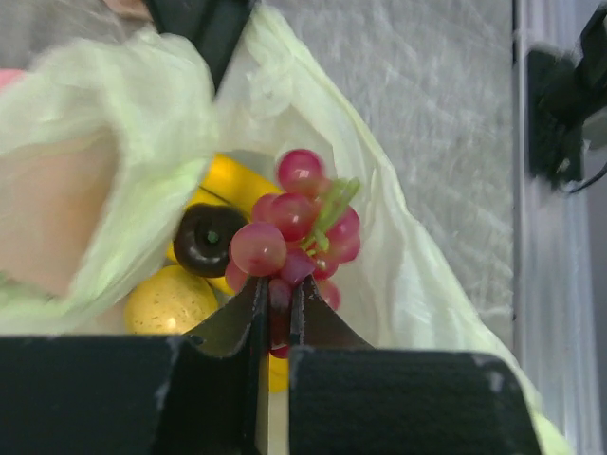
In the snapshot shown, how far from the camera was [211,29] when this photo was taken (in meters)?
0.213

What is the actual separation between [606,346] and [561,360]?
0.206 feet

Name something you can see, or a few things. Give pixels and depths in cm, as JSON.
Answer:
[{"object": "grapes", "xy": [285, 223], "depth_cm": 14.5}]

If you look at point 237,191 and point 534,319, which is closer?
point 237,191

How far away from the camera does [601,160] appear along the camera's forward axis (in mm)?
486

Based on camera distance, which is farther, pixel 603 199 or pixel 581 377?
pixel 603 199

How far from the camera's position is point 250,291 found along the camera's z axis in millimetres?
112

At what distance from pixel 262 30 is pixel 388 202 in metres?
0.126

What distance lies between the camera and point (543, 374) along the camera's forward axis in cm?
39.4

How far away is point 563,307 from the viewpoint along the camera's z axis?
418 mm

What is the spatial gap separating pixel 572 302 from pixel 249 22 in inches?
17.64

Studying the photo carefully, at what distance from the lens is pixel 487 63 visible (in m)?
0.500

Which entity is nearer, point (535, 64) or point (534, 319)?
point (534, 319)

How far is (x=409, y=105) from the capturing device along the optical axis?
459mm

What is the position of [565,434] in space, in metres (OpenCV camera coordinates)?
(0.272, 0.212, 0.380)

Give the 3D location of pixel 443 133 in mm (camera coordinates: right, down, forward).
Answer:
(174, -119, 456)

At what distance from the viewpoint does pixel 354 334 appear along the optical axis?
7.8 centimetres

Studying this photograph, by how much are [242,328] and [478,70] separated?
1.756 feet
